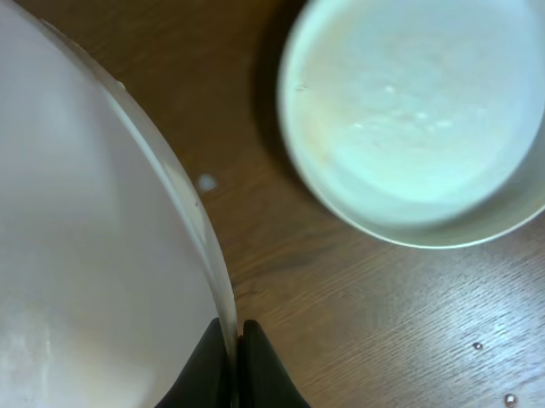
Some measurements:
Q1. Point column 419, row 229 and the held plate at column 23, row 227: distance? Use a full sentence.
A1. The distance from point column 419, row 229 to the held plate at column 23, row 227 is 22.6cm.

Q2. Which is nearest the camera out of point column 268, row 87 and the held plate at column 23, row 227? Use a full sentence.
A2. Of point column 268, row 87 and the held plate at column 23, row 227, the lower depth value goes to the held plate at column 23, row 227.

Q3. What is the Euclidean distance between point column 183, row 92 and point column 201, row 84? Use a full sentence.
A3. The direct distance between point column 183, row 92 and point column 201, row 84 works out to 1.4cm.

